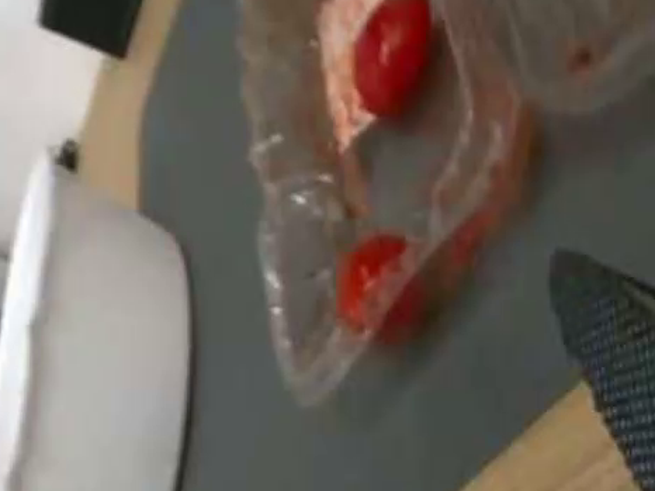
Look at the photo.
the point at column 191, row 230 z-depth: 42.2cm
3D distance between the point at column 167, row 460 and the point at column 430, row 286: 18.6cm
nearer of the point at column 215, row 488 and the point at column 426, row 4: the point at column 426, row 4
